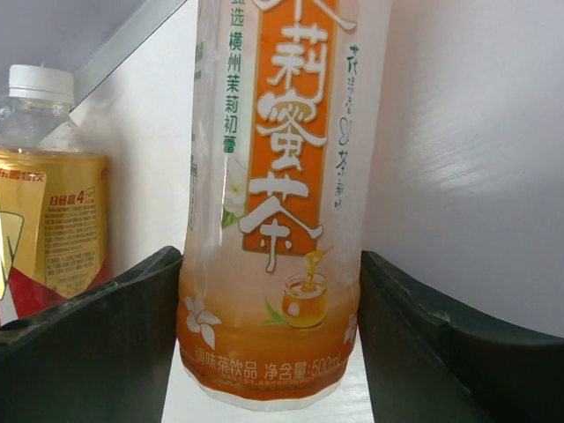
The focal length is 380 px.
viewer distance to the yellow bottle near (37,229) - 7.3in.
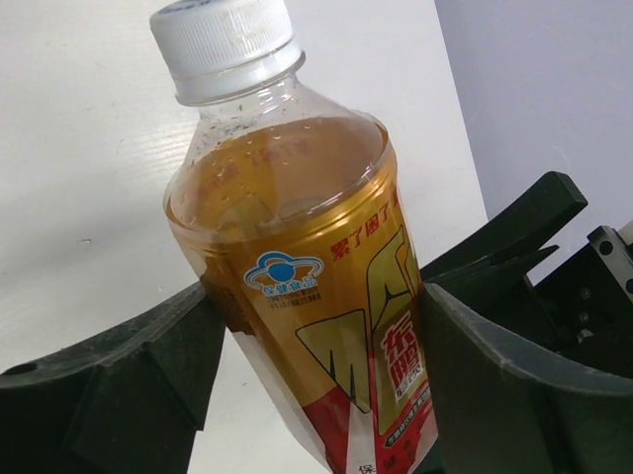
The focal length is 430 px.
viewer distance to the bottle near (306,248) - 4.0in.
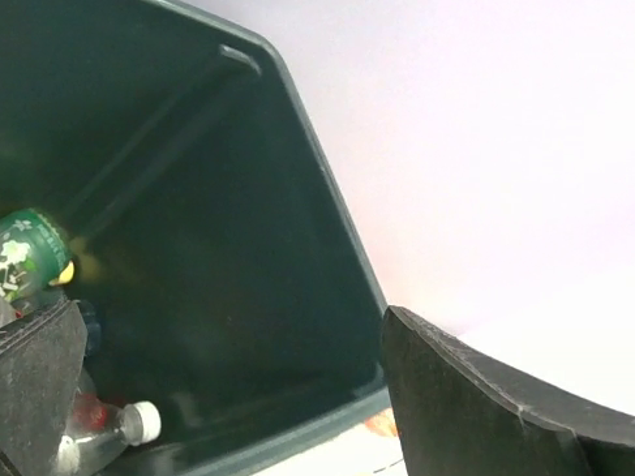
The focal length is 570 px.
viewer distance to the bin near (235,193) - 16.8in.
